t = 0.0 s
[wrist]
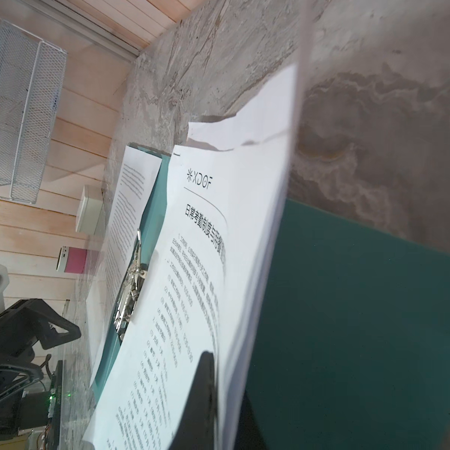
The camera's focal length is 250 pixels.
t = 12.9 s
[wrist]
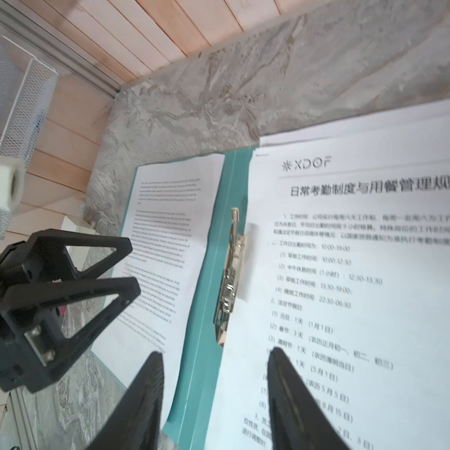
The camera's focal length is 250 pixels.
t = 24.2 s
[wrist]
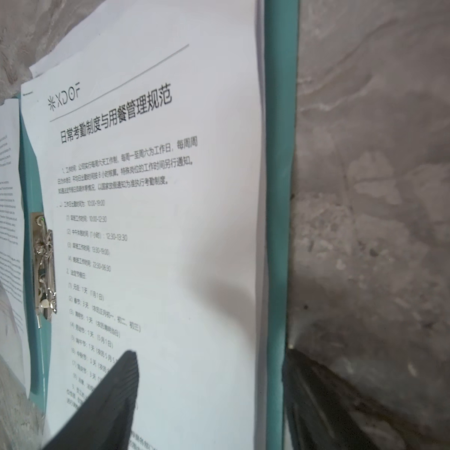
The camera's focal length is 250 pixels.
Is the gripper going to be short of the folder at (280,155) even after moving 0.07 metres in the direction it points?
no
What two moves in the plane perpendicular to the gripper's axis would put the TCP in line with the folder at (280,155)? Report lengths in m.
0.027 right, then 0.066 up
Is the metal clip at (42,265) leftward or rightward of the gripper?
left
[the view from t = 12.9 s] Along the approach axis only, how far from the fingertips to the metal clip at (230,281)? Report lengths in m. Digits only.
0.141
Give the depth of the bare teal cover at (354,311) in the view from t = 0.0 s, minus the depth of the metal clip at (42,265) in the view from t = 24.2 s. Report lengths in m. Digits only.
-0.140
